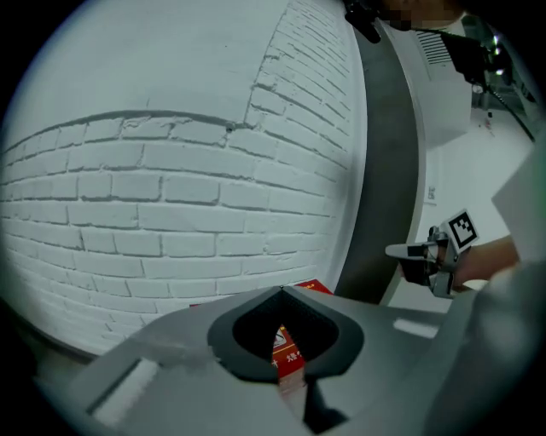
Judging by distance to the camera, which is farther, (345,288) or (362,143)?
(345,288)

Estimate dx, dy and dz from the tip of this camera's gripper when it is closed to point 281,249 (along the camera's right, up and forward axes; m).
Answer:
(0.011, -0.039, 0.257)

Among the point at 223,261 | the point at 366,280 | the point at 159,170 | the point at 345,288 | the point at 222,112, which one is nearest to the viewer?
the point at 159,170

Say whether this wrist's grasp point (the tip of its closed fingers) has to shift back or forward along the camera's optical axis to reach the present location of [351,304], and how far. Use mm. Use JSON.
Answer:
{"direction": "back", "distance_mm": 44}

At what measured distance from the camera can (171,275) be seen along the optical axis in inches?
9.61

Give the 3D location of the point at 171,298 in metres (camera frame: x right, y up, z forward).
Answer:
(-0.268, -0.211, 0.251)

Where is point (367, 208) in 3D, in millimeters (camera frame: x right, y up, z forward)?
(341, 37, 413)

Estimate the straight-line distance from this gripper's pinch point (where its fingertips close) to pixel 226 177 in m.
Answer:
0.23

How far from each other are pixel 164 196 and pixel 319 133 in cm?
43.7

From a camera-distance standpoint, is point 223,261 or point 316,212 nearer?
point 223,261

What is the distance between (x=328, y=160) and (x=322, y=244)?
0.29m

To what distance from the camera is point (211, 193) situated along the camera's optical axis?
0.25 m

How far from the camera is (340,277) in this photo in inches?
19.18

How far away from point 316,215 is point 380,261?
28.3cm

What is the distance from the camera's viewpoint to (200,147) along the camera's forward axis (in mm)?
222

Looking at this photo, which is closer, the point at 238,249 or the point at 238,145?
the point at 238,145

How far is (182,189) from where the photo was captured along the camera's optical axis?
0.23m

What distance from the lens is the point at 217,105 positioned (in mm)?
208

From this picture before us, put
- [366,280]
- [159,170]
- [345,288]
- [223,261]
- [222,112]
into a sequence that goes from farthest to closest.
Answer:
1. [345,288]
2. [366,280]
3. [223,261]
4. [222,112]
5. [159,170]

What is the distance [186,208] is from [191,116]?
0.634 ft

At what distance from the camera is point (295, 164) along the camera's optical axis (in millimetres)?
327

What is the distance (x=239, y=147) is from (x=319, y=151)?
238 millimetres

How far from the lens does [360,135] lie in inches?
15.71

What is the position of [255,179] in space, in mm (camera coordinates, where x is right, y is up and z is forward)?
(-44, 91, 290)

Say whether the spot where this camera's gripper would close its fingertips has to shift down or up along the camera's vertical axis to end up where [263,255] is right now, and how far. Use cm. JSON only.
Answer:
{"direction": "down", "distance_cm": 5.0}

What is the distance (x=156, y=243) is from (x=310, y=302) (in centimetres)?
31.5

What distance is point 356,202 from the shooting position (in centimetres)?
44.0
